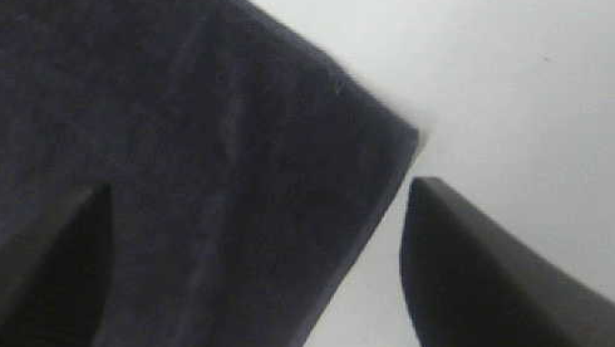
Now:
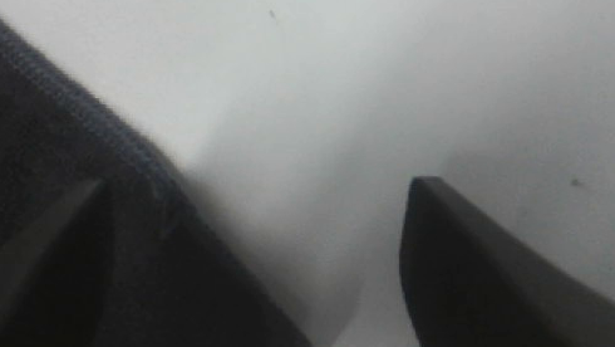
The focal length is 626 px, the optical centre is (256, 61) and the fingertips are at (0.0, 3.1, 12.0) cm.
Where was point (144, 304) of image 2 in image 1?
[329, 127]
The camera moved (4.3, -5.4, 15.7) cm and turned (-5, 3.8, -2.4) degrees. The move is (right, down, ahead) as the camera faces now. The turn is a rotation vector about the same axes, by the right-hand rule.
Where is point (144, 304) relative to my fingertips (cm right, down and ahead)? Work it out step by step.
In image 1: (329, 127)
Lens distortion: small
Corrected for the turn = (329, 127) rotated by (5, -3.8, 2.4) degrees = (285, 74)
Disparity in y = 74 - 304 = -230 px
Pixels from centre = 74 - 61 = 13 px
Depth = (focal length * move down - pixels from centre * move ahead) / disparity = (626 * (-5.4) - 13 * 15.7) / (-230) = (-3380.4 - 204.1) / (-230) = -3584.5 / (-230) = 15.6 cm
Right of the camera = (x - centre x) * depth / focal length = (144 - 256) * 15.6 / 626 = -2.8 cm
Down from the camera = (y - centre y) * depth / focal length = (304 - 61) * 15.6 / 626 = 6.1 cm
From the fingertips = (right, down, depth) - fingertips = (-2.8, 6.1, 15.6) - (0.0, 3.1, 12.0) = (-2.8, 3.0, 3.6) cm
Between the fingers? no
